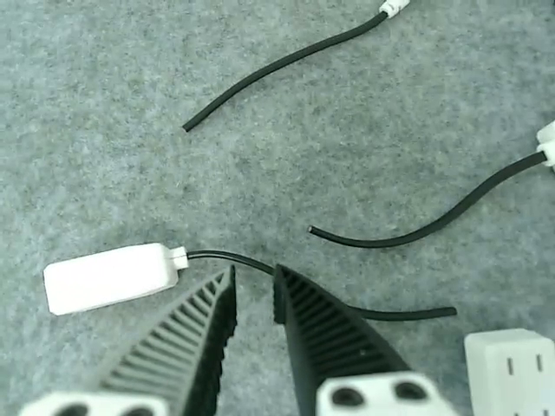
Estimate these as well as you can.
Is the point at (220, 130) farther from the camera than the white block located at (105, 276)?
Answer:
Yes.
What's the depth to the point at (543, 29)? Reply in plain English.
Answer:
The camera's distance to the point at (543, 29) comes out to 222 mm.
Checking: how far is the point at (180, 17) from the white block located at (105, 276)? Reply in plain English.
Answer:
Going straight from the point at (180, 17) to the white block located at (105, 276) covers 150 mm.
For this image, determine the depth of the point at (21, 139). Reply in plain English.
Answer:
The z-distance from the camera to the point at (21, 139) is 207 mm.
is the point at (348, 31) further away than 400 mm from cam
Answer:
No.
